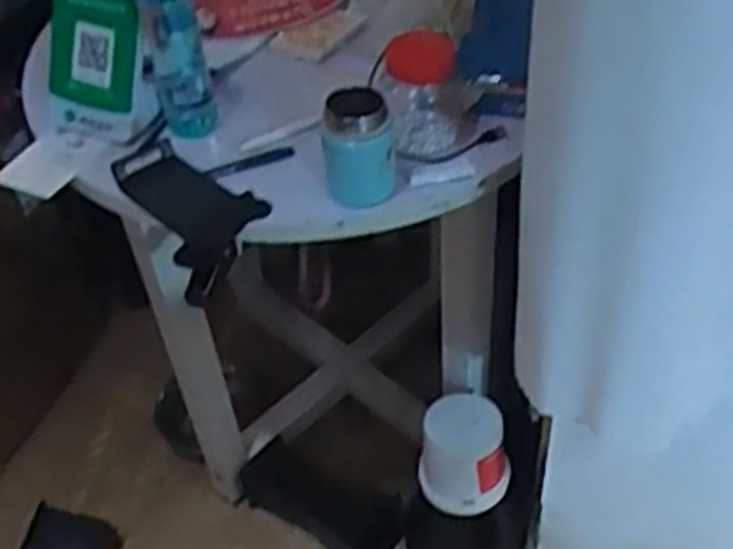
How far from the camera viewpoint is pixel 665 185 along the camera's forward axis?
0.74 m

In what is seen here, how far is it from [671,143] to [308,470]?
895mm

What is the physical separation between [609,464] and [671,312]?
1.214ft

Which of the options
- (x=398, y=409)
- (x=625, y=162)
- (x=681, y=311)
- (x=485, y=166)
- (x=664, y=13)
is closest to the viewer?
(x=664, y=13)

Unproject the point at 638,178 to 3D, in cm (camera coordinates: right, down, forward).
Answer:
(22.2, -7.9, 73.2)

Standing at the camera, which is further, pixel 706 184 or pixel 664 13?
pixel 706 184

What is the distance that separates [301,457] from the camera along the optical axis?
1.43 metres

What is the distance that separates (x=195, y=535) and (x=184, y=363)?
28.4 cm

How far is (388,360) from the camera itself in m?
1.58

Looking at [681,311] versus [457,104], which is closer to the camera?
[681,311]

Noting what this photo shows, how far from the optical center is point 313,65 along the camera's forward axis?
1094mm

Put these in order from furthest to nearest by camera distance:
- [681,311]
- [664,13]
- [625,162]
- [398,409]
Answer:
[398,409] > [681,311] > [625,162] > [664,13]

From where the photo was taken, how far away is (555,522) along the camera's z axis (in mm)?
1239

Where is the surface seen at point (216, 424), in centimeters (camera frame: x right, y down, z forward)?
(-23.3, 23.2, 141.4)

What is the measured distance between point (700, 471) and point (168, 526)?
32.30 inches

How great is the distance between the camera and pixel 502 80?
985 mm

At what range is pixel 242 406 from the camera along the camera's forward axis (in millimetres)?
1537

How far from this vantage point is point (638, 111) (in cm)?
68.9

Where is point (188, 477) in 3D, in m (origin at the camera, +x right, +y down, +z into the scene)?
(-0.287, 0.329, 1.477)

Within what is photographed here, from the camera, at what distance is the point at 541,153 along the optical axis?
79.9cm

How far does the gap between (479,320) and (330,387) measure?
43.5 centimetres

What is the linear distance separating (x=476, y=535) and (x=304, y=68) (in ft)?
2.26

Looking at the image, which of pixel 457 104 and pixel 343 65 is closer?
pixel 457 104
